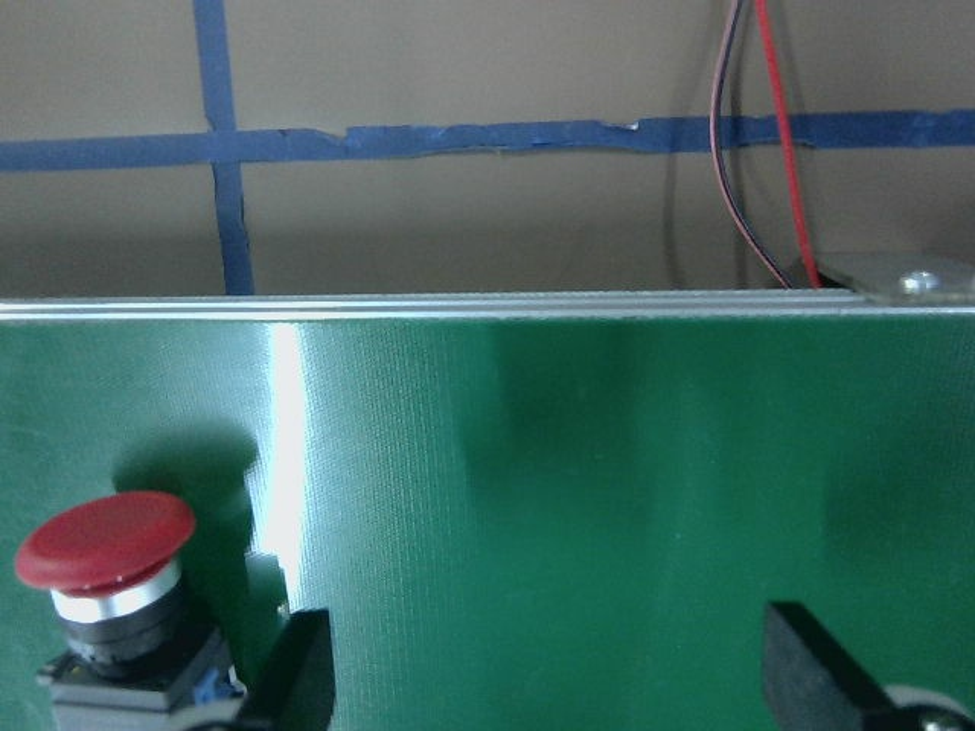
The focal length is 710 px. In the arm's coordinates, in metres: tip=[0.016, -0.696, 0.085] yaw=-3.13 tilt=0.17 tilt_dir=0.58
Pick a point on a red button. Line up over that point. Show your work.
Red button: at (107, 544)
Going straight down, the gripper lands at: (548, 581)
Error right in the image: about -0.102 m
Error up in the image: about 0.016 m
Image right, in the arm's axes = (cos(yaw), sin(yaw)) = (cos(-3.13), sin(-3.13)) = (-1.000, -0.012)
Image up, in the arm's axes = (-sin(yaw), cos(yaw)) = (0.012, -1.000)
Move = error right * image right + error up * image up = -0.102 * (-1.000, -0.012) + 0.016 * (0.012, -1.000) = (0.102, -0.015) m
New position = tip + move = (0.016, -0.696) + (0.102, -0.015) = (0.118, -0.711) m
Distance to move = sqrt(0.102^2 + (-0.015)^2) = 0.103 m
Lined up before moving (within 0.02 m)? 0.103 >= 0.02, so no
